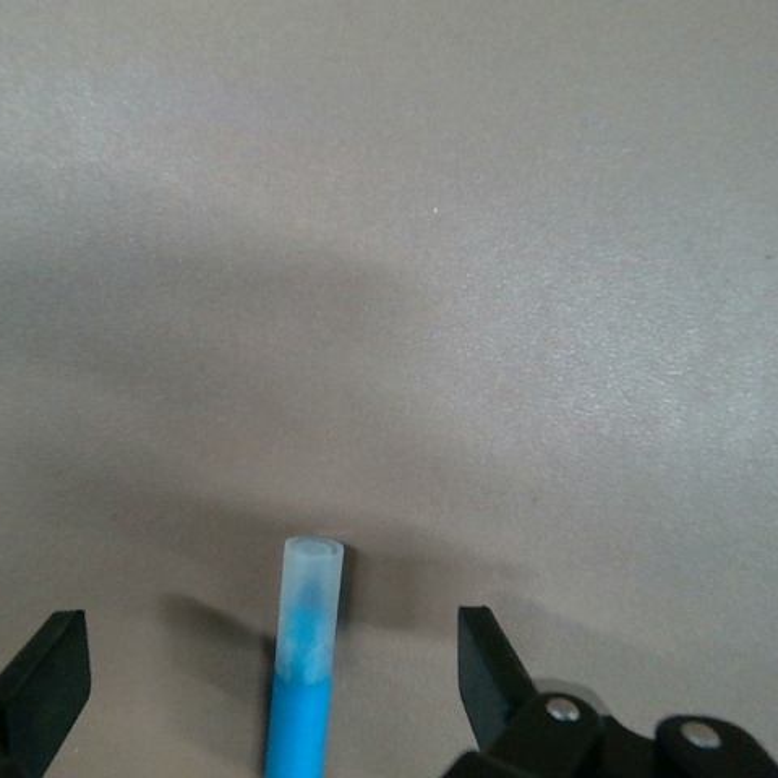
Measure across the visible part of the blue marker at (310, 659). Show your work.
Physical size ~ 1.5 cm
Endpoints: (276, 656), (332, 661)
Size in the image = sqrt((332 - 276)**2 + (661 - 656)**2) = 56 px
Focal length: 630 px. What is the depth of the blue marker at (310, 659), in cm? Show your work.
Distance from the camera = focal length * physical size / size in the image = 630 * 1.5 / 56 = 16.9 cm
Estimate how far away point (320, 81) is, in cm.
15.1
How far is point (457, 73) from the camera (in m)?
0.148
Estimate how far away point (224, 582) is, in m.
0.169
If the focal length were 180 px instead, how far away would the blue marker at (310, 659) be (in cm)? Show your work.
Distance from the camera = focal length * physical size / size in the image = 180 * 1.5 / 56 = 4.8 cm
